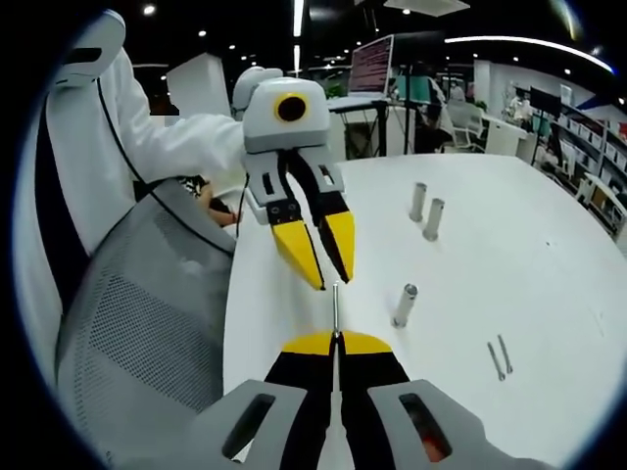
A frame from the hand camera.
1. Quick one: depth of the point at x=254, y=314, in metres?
about 0.233 m
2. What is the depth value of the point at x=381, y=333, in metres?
about 0.199 m
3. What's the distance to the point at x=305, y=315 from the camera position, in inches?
about 9.0 in
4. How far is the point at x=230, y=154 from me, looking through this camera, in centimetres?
about 22.4 cm
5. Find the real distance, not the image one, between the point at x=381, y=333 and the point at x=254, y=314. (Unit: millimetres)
about 150 mm
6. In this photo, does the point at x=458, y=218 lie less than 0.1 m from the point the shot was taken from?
no
